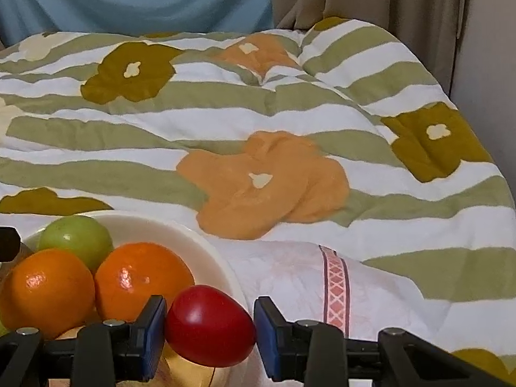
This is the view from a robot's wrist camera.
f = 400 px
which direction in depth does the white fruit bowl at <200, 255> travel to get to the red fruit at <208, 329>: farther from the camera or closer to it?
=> Closer.
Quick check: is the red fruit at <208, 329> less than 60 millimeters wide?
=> Yes.
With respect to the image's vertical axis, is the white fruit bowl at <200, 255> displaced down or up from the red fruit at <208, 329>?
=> Up.
